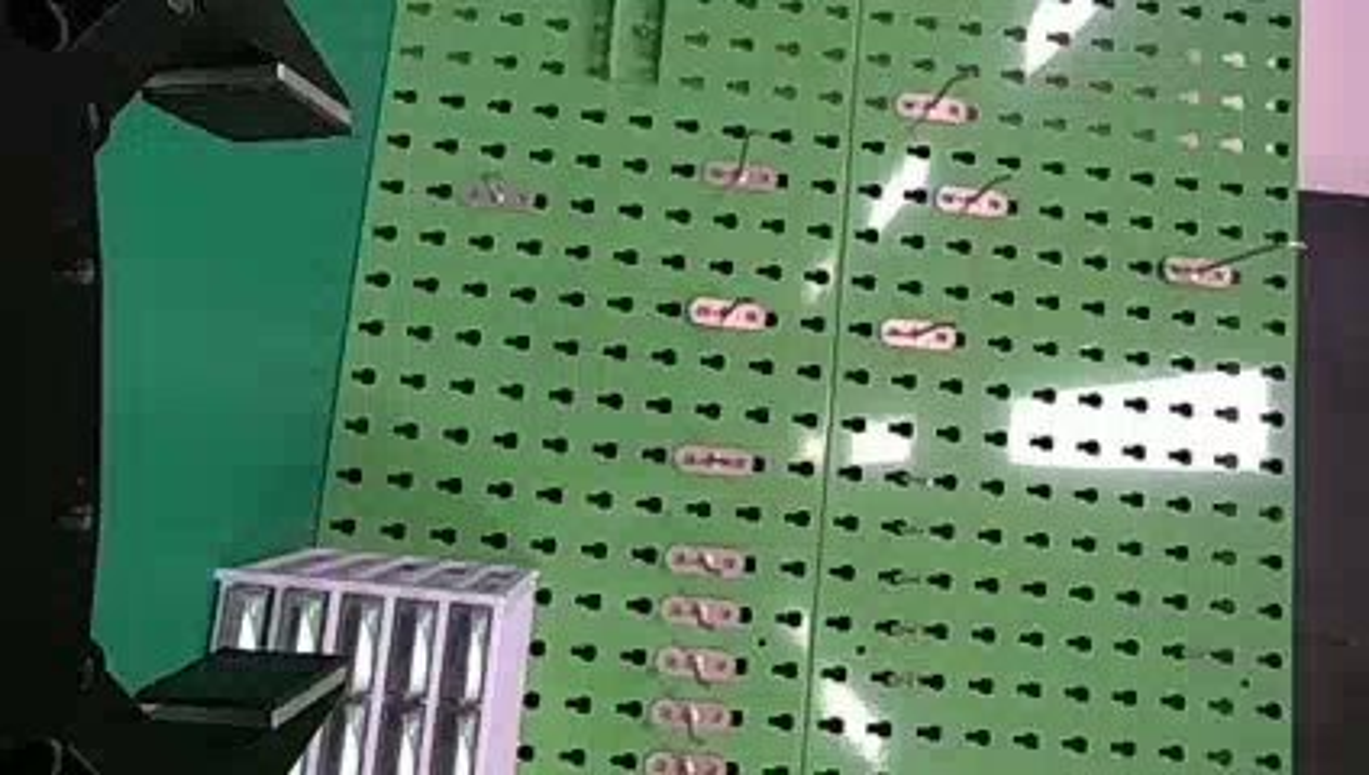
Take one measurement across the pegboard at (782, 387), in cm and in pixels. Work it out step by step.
Real size ≈ 98.6 cm
Edges: (343, 387), (1289, 387)
Size in pixels = 1289 - 343 = 946 px
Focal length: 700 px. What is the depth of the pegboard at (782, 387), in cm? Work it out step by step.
Depth = focal length * real size / size in pixels = 700 * 98.6 / 946 = 73.0 cm
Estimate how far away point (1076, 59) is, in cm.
76.1
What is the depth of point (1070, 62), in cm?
76.1
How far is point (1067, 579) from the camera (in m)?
0.707
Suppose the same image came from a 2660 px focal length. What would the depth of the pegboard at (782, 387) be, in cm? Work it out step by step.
Depth = focal length * real size / size in pixels = 2660 * 98.6 / 946 = 277.2 cm
